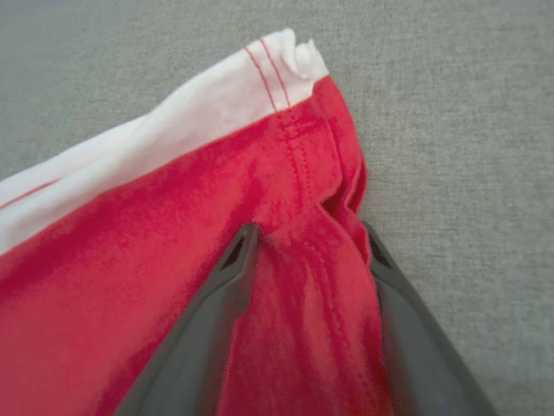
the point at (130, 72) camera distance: 14.8 cm
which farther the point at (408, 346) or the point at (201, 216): the point at (201, 216)
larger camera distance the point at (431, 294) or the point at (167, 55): the point at (167, 55)
